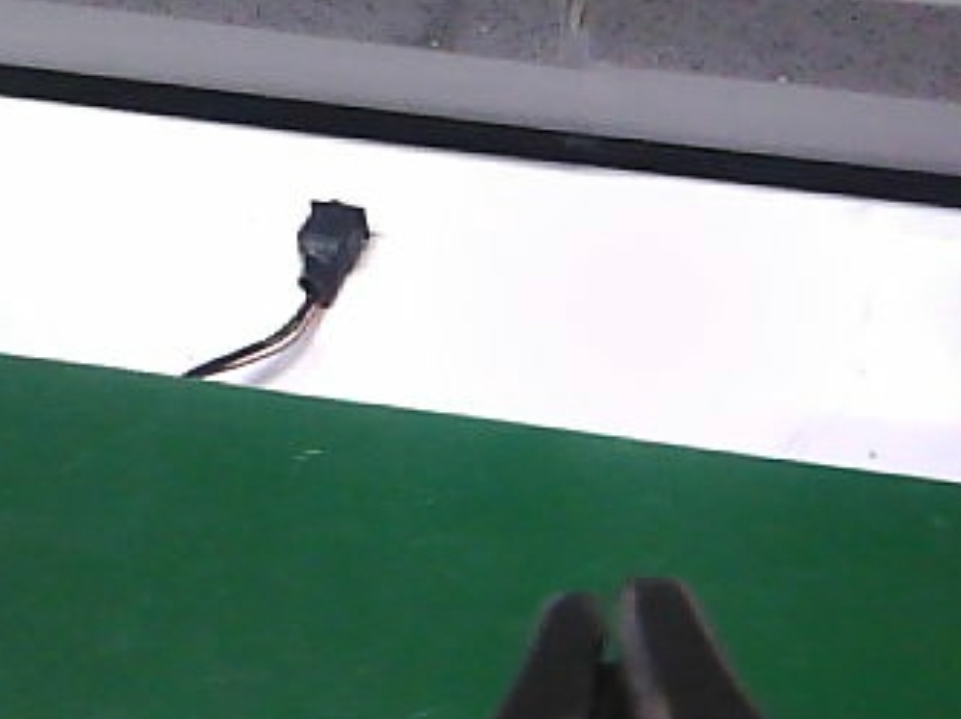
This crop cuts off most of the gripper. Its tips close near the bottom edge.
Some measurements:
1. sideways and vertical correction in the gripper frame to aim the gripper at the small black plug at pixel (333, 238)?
left 10.2 centimeters and down 8.1 centimeters
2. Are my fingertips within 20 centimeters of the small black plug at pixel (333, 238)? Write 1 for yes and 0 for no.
0
